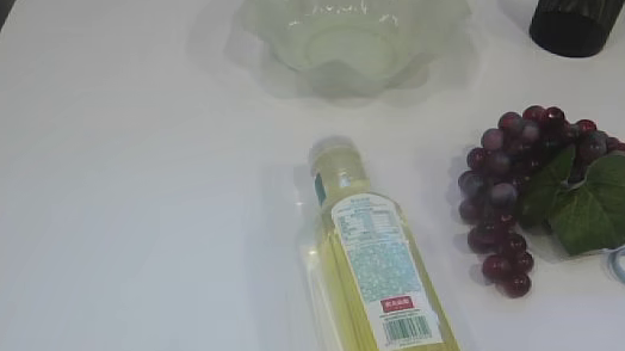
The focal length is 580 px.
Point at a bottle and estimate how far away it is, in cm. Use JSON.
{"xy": [393, 328], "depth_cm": 33.1}
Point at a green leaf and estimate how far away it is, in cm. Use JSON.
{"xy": [536, 205], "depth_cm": 43.5}
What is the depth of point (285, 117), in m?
0.54
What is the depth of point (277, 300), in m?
0.41
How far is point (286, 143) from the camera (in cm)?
51.3
